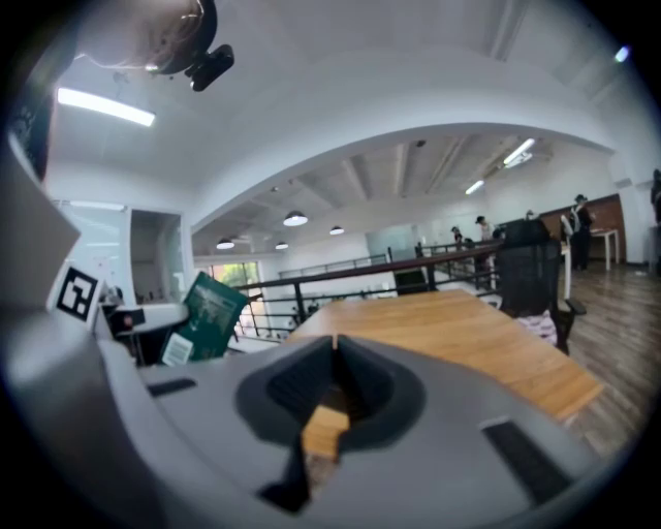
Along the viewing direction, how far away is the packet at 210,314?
approx. 0.20 meters
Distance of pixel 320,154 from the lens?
approx. 1.32 meters
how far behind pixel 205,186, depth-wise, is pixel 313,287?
approx. 4.75 meters
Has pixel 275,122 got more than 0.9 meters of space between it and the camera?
yes
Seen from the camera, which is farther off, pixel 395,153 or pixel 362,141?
pixel 395,153
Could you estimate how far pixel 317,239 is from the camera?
approx. 6.75 meters
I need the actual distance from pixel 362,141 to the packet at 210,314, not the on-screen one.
approx. 1.60 meters
